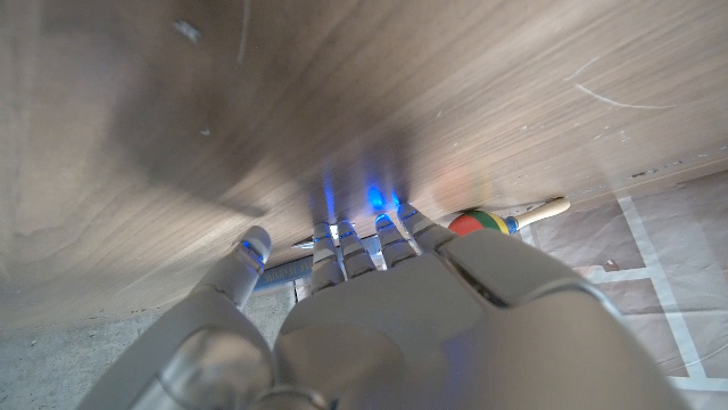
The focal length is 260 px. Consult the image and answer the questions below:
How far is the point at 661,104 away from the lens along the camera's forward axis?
0.128 meters

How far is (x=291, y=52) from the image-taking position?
6.1 cm

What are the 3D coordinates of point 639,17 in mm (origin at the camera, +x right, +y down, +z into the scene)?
(80, -51, 73)

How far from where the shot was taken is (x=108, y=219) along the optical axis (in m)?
0.124

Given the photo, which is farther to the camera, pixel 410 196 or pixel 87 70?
pixel 410 196

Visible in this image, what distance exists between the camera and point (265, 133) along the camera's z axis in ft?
0.286

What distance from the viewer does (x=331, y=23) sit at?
57mm

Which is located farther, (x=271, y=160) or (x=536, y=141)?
(x=536, y=141)

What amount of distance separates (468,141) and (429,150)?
0.75 inches

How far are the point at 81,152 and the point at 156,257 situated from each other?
0.153 metres

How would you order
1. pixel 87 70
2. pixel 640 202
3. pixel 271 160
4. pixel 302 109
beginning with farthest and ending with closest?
pixel 640 202, pixel 271 160, pixel 302 109, pixel 87 70

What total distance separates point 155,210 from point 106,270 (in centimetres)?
14.2

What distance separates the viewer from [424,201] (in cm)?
20.6

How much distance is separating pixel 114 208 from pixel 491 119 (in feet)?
0.561

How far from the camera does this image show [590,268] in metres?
0.497

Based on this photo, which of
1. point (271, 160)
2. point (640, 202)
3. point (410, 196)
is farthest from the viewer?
point (640, 202)

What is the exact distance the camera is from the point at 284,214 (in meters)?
0.169

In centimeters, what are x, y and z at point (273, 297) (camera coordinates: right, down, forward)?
(-35.2, 33.1, 105.7)

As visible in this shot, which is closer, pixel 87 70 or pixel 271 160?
pixel 87 70

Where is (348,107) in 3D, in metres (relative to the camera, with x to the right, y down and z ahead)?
(-0.003, -0.031, 0.083)

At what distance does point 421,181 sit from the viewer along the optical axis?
16.3 centimetres

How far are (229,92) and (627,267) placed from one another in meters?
0.671

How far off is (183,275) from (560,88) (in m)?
0.353
